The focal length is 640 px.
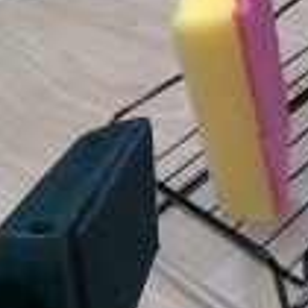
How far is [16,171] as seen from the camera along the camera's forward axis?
1.413 feet

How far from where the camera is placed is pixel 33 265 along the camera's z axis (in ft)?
0.241

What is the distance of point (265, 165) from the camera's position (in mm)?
265

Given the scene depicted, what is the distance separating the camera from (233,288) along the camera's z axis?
31.2cm

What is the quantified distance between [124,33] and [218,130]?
0.961 feet

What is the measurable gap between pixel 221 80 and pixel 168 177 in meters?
0.151

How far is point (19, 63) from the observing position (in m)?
0.538

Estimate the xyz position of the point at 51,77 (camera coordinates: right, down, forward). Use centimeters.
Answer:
(-7.4, -5.8, 50.7)

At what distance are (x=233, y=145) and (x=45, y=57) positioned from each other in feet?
1.002

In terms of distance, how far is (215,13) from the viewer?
0.226 m

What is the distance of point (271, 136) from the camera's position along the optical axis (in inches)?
10.19

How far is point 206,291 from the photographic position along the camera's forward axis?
1.033 ft

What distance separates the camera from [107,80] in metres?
0.484

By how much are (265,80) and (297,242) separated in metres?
0.105

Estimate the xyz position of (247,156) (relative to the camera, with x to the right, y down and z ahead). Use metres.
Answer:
(0.039, 0.001, 0.263)

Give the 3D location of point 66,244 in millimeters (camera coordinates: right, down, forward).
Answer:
(-9, 10, 73)
